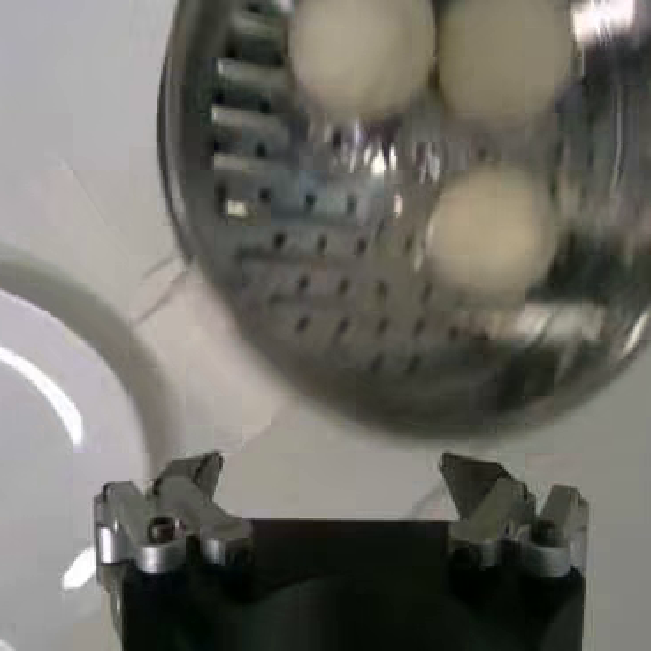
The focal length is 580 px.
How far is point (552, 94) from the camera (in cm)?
30.9
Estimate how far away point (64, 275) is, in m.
0.427
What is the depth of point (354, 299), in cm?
34.4
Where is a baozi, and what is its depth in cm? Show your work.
Position in the image: (492, 227)
Endpoints: (468, 293), (519, 170)
Size in the image = sqrt((519 - 468)^2 + (293 - 170)^2) = 133 px
Real size: about 7.3 cm
Depth = focal length * real size / size in the image = 580 * 7.3 / 133 = 31.8 cm
